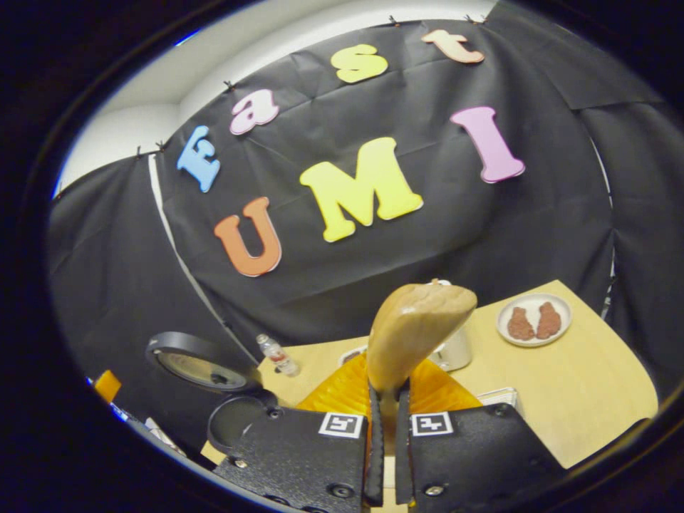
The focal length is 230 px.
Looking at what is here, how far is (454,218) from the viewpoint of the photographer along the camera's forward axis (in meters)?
0.65

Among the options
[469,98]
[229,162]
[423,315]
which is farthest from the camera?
[229,162]

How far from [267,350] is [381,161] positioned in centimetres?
77.3

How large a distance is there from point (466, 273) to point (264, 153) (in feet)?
2.98

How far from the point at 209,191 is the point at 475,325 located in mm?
1135

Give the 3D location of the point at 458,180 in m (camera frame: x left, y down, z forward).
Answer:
(-0.356, -0.277, 0.614)

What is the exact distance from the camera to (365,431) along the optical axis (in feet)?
0.19

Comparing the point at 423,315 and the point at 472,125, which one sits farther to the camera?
the point at 472,125

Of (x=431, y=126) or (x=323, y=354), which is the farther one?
(x=323, y=354)

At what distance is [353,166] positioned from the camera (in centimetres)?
72.2

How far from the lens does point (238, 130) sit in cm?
76.9

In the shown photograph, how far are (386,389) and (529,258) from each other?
31.40 inches

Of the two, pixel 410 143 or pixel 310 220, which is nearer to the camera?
pixel 410 143

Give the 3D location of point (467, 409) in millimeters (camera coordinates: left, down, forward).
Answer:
(-43, 66, 57)

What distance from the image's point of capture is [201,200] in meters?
0.83

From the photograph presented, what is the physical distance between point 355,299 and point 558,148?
1010 millimetres

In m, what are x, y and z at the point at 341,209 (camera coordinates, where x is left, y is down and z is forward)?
(0.004, -0.182, 0.774)

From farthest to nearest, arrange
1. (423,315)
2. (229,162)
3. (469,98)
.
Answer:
(229,162) → (469,98) → (423,315)

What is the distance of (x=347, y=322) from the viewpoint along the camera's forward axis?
85.4cm

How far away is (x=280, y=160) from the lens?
781mm

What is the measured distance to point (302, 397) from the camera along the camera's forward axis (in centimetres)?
54.8

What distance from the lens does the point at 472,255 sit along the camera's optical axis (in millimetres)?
658

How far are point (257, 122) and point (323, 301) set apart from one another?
0.88 meters
